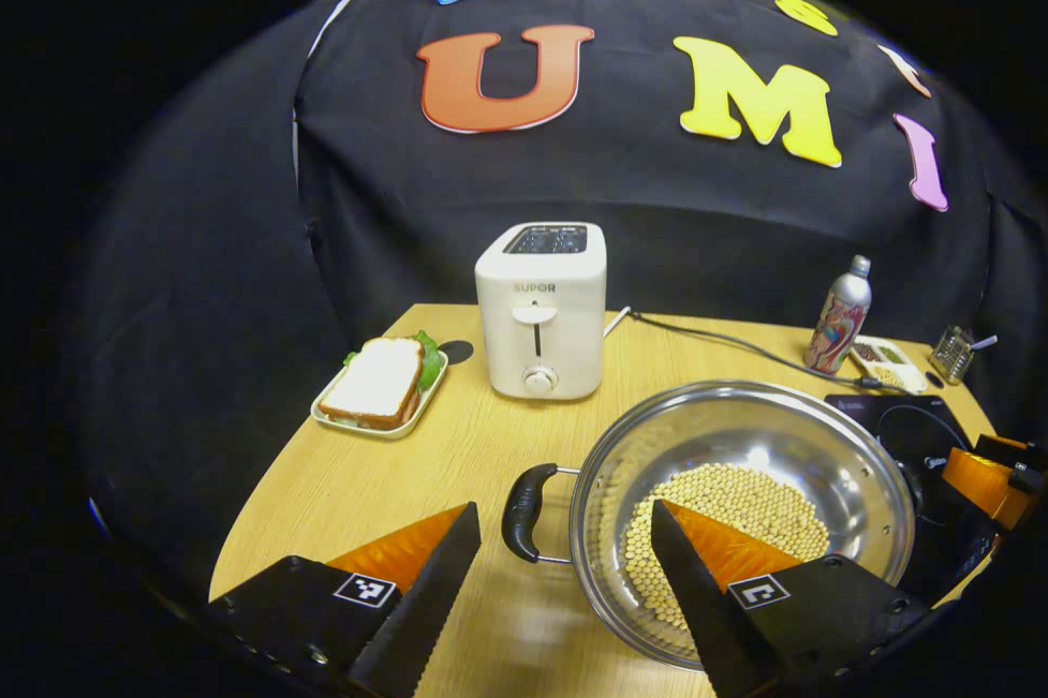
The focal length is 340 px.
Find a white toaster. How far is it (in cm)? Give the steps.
Position in the image: (542, 266)
Edge pixels: (481, 310), (605, 310)
Span in pixels = 605 - 481 = 124 px
Real span ≈ 10.6 cm
Distance = focal length × real span / span in pixels = 340 × 10.6 / 124 = 29.1 cm
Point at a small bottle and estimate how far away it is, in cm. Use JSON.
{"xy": [852, 296], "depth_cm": 31.1}
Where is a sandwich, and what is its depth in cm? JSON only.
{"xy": [370, 398], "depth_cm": 28.6}
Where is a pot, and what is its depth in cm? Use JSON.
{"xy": [713, 421], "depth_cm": 26.1}
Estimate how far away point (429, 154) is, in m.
0.411
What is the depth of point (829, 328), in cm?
35.6
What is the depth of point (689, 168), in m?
0.460
